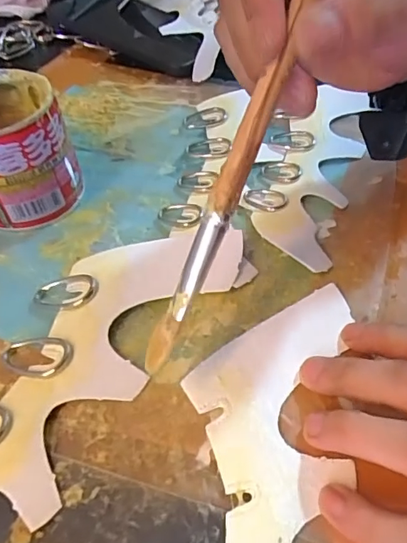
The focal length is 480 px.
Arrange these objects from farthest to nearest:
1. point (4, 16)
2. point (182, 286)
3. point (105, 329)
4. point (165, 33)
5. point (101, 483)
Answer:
point (4, 16), point (165, 33), point (105, 329), point (101, 483), point (182, 286)

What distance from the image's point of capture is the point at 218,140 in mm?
344

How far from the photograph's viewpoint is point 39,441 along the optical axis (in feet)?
0.742

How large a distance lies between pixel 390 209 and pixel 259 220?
9.0 cm

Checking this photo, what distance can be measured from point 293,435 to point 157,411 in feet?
0.205

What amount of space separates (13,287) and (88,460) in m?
0.108

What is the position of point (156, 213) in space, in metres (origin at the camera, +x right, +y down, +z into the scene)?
(-0.027, -0.038, 0.312)

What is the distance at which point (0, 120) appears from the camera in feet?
1.044

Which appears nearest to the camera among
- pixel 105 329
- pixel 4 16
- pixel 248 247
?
pixel 105 329

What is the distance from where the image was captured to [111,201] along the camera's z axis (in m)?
0.323

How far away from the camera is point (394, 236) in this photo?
286 millimetres

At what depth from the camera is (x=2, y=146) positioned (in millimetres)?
265

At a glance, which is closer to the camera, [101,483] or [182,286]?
[182,286]

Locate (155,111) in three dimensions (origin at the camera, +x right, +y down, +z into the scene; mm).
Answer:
(-35, -128, 384)

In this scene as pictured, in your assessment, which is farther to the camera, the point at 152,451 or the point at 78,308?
the point at 78,308

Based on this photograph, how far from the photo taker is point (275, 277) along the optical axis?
0.894 ft

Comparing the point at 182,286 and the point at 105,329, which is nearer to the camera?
the point at 182,286

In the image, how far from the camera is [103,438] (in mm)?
228

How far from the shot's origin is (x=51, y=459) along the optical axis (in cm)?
22.4

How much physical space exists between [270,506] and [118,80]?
35.0 cm

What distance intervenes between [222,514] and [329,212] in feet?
0.593

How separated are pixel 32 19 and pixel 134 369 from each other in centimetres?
41.4

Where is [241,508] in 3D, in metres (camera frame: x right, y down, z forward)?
(0.017, 0.092, 0.201)
